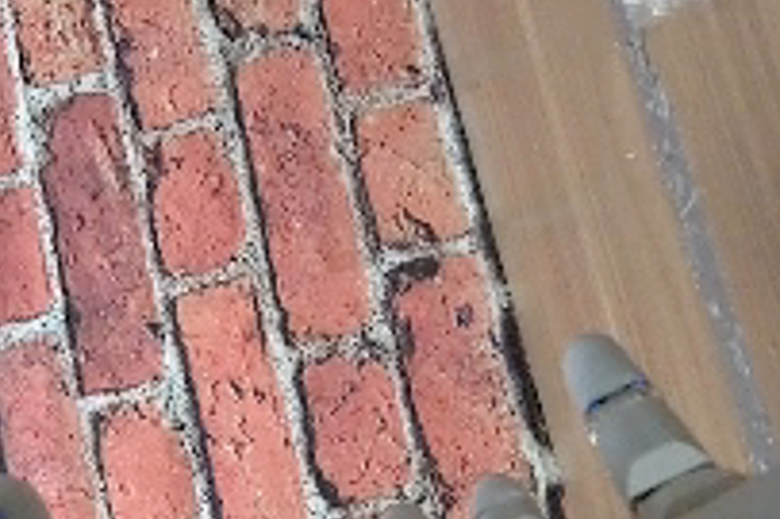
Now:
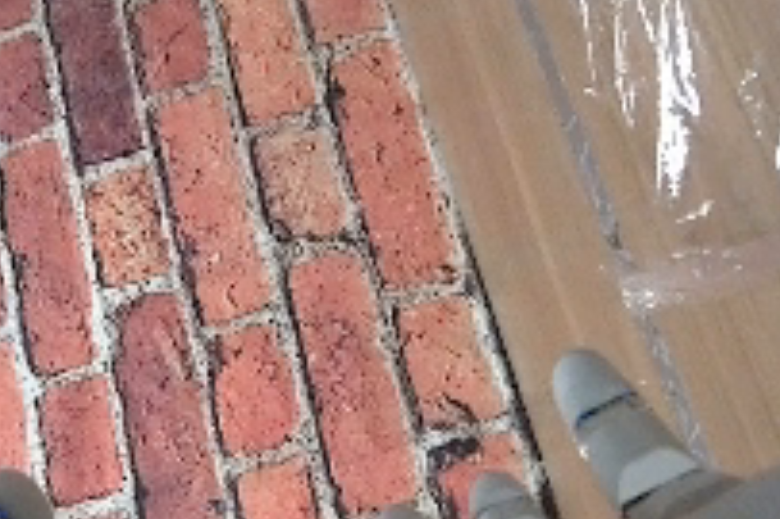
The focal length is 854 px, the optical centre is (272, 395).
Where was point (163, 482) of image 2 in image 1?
[96, 304]
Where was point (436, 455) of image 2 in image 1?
[392, 277]
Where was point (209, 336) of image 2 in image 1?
[147, 143]
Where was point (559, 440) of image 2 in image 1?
[527, 256]
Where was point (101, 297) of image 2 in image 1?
[27, 98]
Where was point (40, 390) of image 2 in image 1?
out of view
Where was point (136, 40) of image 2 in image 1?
out of view
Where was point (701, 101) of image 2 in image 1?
out of view
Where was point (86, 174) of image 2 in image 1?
out of view
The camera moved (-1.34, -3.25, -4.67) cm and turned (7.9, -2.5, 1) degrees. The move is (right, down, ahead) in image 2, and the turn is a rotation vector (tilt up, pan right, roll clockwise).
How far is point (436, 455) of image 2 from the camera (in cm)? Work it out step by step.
Same point in image 1: (392, 277)
Lens distortion: small, but non-square pixels can throw off triangulation
Depth by eye ≈ 58.5 cm
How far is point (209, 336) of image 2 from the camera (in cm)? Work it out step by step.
Same point in image 1: (147, 143)
Lens distortion: small, but non-square pixels can throw off triangulation
Depth by eye ≈ 63.4 cm
